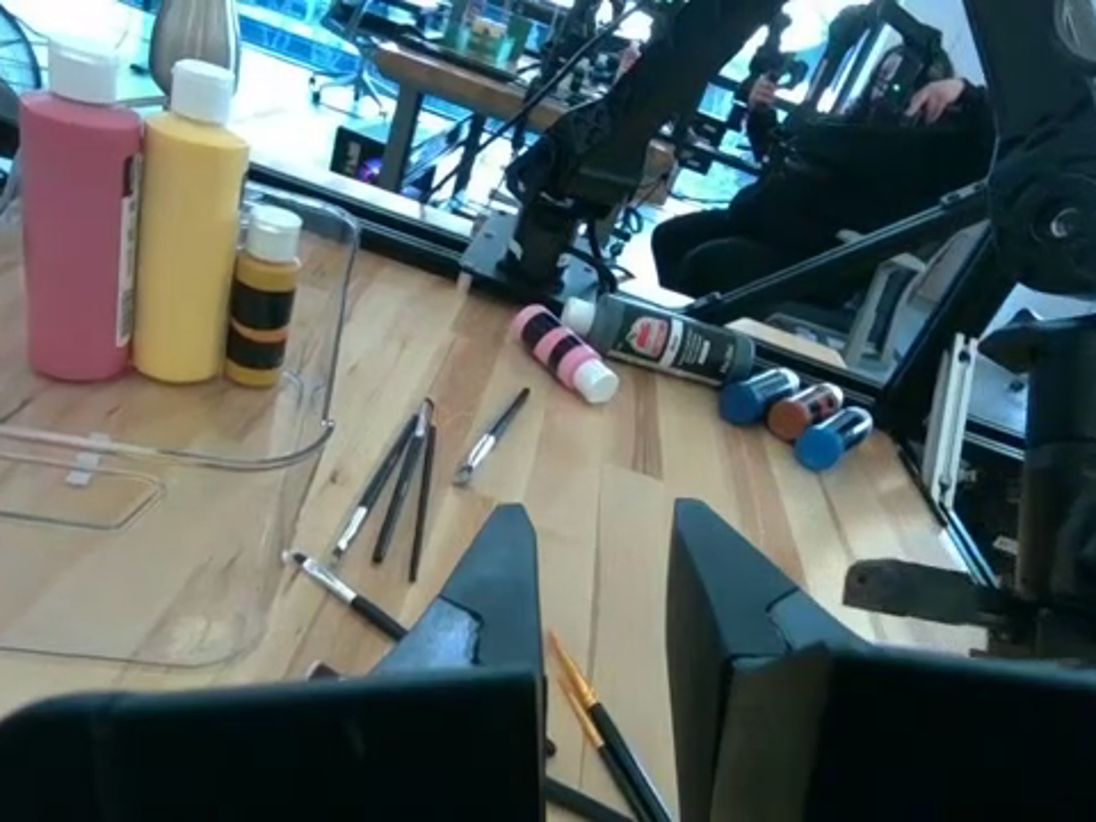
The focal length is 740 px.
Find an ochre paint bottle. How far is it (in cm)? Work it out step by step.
Position in the image: (268, 266)
Endpoints: (247, 384), (278, 208)
Apparent size = √((278 − 247)² + (384 − 208)²) = 179 px
Physical size ≈ 10.3 cm
Distance = focal length × physical size / apparent size = 740 × 10.3 / 179 = 42.6 cm
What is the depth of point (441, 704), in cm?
4.7
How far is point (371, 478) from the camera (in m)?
0.403
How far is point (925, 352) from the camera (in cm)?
64.6
